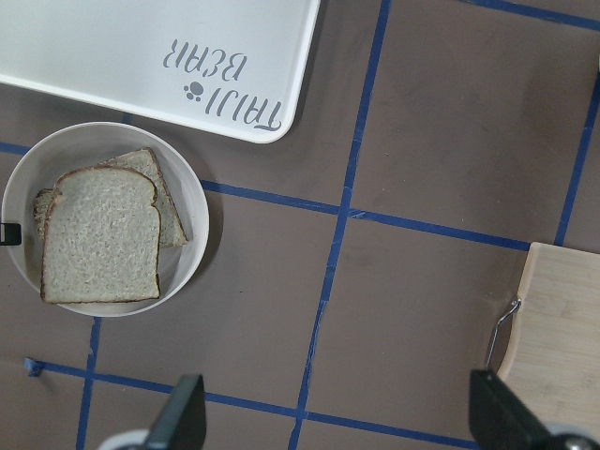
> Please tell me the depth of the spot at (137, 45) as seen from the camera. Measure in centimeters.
Around 45.1 cm.
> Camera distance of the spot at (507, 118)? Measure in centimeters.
45.8 cm, roughly.
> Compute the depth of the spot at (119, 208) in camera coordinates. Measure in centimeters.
It's roughly 44.9 cm from the lens.
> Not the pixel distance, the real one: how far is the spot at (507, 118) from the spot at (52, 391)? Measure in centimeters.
Around 59.6 cm, point to point.
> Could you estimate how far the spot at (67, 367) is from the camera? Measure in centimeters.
49.7 cm.
